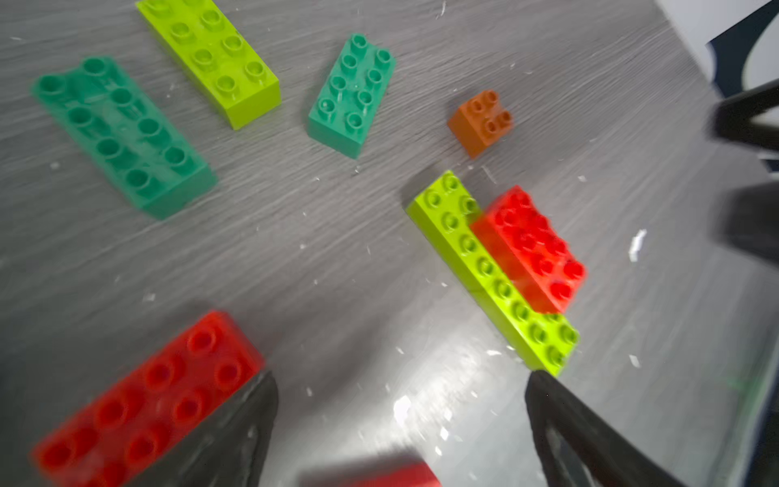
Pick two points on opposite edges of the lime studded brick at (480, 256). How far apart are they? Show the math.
True span ≈ 12.5 cm
Edges: (426, 188), (564, 363)
Span in pixels = √((564 − 426)² + (363 − 188)²) = 223 px
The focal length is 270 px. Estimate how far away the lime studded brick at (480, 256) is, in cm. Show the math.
Distance = focal length × true span ÷ span in pixels = 270 × 12.5 ÷ 223 = 15.1 cm
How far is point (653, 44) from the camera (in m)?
0.335
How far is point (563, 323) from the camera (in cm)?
16.5
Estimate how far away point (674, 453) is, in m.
0.200
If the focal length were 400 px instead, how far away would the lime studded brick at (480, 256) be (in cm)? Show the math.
Distance = focal length × true span ÷ span in pixels = 400 × 12.5 ÷ 223 = 22.4 cm
